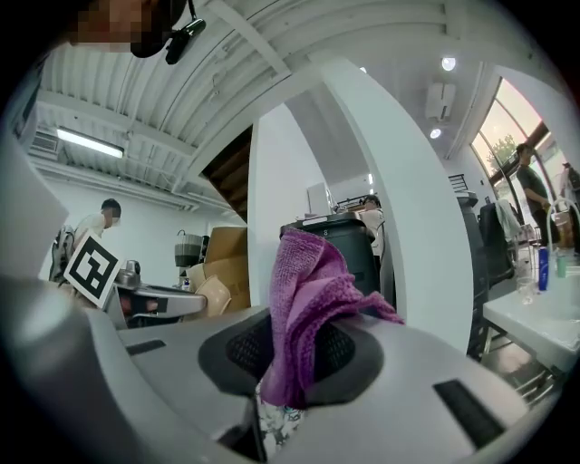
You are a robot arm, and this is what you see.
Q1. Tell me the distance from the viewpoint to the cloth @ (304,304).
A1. 0.07 m

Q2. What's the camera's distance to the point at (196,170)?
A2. 1.79 m

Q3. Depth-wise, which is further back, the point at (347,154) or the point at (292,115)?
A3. the point at (347,154)

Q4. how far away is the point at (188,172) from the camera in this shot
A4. 1.78 m

